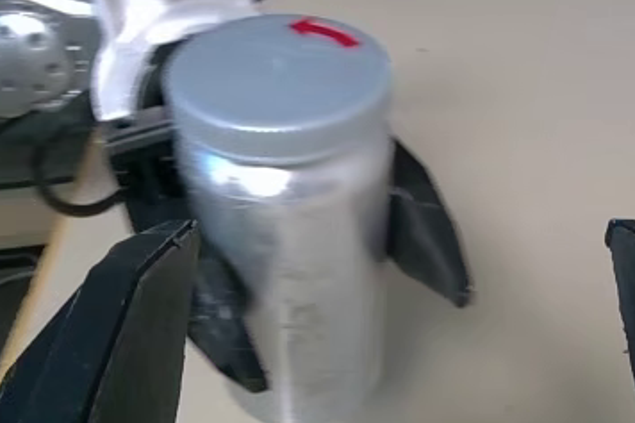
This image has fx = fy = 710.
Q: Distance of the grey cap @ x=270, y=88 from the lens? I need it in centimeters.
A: 15.0 cm.
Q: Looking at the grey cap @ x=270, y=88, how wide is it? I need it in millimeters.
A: 49 mm.
